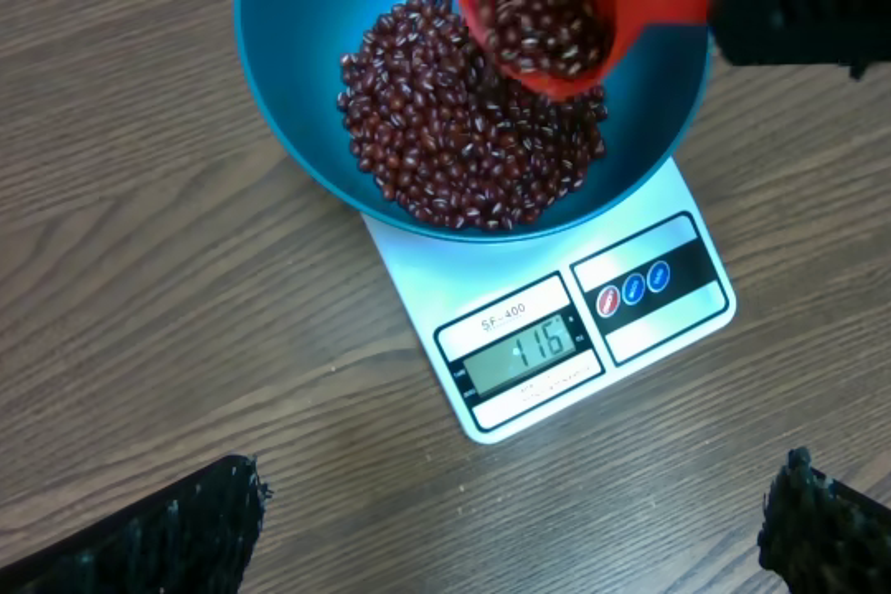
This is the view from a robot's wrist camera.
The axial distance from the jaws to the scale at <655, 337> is 16.2 centimetres.
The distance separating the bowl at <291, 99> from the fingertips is 17.3 centimetres.
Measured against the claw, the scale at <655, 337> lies right.
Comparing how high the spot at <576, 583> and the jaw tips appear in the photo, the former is lower.
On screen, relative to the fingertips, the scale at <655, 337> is higher.
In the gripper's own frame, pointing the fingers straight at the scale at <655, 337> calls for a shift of 6.7 centimetres right and 6.3 centimetres down.
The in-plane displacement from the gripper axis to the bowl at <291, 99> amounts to 8.6 centimetres left and 5.1 centimetres up.
